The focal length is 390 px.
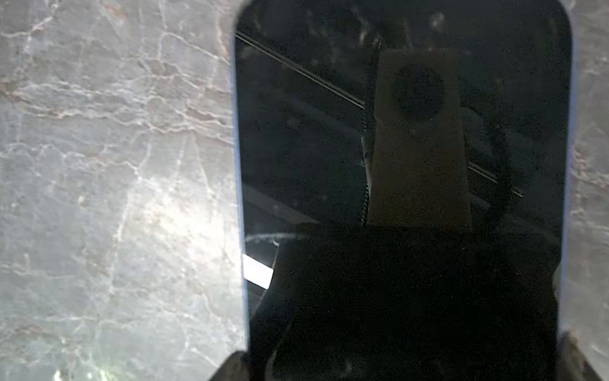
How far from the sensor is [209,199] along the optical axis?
138mm

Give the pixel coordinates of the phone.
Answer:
(399, 127)

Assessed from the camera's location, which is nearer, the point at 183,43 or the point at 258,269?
the point at 258,269

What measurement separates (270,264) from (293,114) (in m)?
0.035

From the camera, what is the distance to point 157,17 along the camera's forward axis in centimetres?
13.1

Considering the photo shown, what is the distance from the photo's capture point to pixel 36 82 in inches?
5.81

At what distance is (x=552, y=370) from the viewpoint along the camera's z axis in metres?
0.092

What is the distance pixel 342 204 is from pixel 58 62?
106 millimetres

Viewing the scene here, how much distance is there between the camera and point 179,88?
0.439 ft

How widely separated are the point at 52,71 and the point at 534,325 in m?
0.160

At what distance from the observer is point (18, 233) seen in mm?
161

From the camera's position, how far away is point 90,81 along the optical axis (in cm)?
14.2

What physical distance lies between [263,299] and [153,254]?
0.057m

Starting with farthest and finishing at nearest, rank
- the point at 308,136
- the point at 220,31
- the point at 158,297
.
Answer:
the point at 158,297 > the point at 220,31 > the point at 308,136

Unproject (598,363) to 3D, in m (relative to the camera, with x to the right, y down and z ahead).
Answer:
(0.091, 0.051, 0.112)

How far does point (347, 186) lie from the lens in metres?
0.097

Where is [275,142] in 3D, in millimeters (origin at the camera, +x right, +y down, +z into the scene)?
(-6, -11, 99)

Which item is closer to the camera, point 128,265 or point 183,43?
point 183,43
